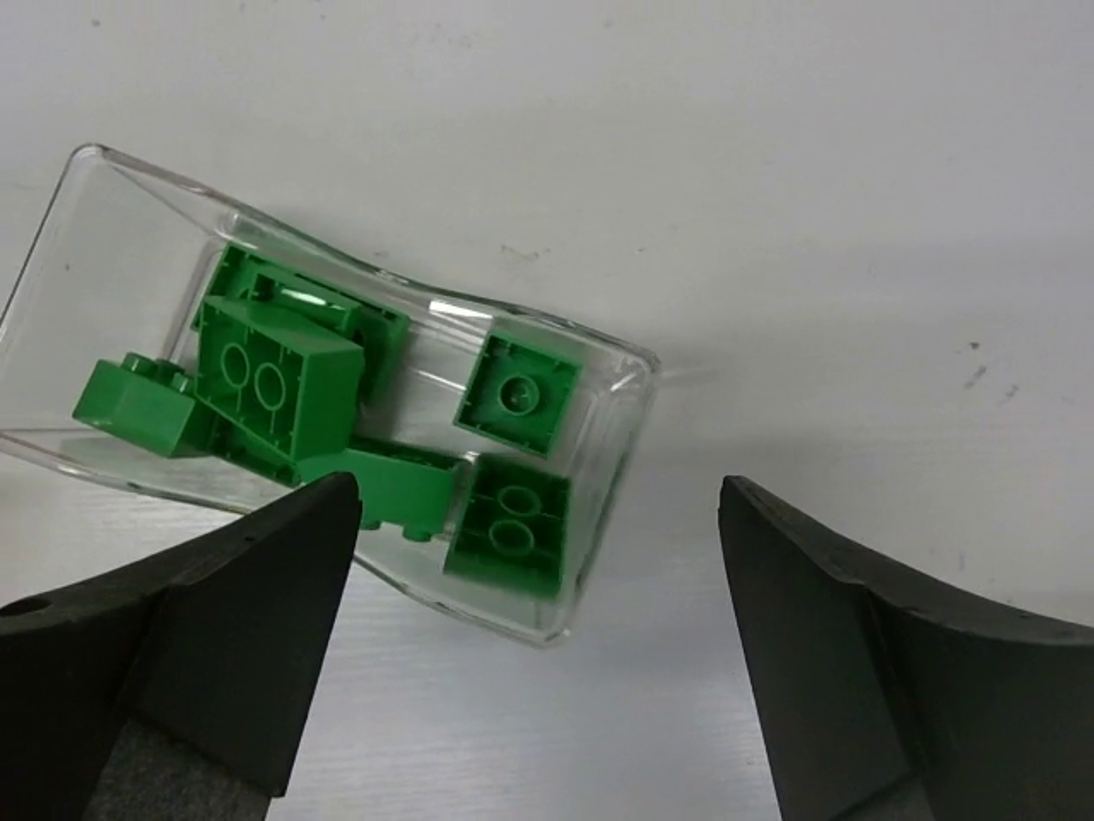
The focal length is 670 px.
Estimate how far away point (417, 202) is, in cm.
23.5
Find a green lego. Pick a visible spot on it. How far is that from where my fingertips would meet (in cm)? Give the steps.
Where the fingertips would meet: pixel (535, 492), depth: about 14.9 cm
Green lego: pixel (139, 401), depth: about 19.3 cm
Forward = object depth - fingertip depth = 19.3 - 14.9 = 4.4 cm
Right of the fingertips: about -11.7 cm
Down from the fingertips: about -2.0 cm
Straight-line distance = sqrt(forward^2 + right^2 + down^2) = sqrt(4.4^2 + (-11.7)^2 + (-2.0)^2) = 12.7 cm
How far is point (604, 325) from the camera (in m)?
0.236
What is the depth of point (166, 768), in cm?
8.0
